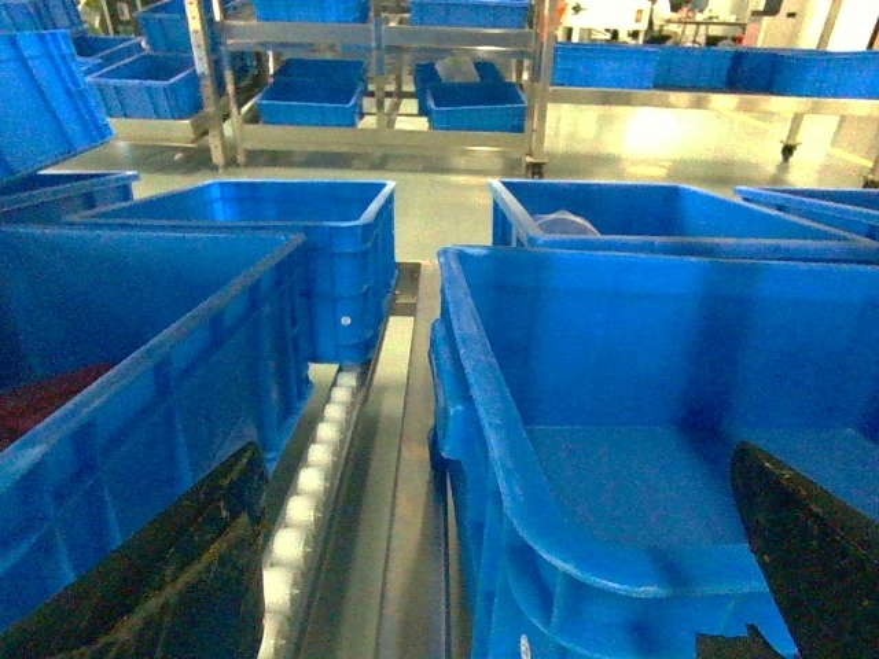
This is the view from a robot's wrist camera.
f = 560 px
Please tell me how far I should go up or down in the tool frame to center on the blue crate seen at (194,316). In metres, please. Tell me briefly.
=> You'd move 0.080 metres down.
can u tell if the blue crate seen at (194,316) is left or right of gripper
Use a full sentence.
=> Measured against the claw, the blue crate seen at (194,316) lies left.
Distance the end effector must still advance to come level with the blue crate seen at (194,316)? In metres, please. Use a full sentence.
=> The forward offset of the blue crate seen at (194,316) from the gripper's fingertips along the gripper's pointing direction is 0.207 metres.
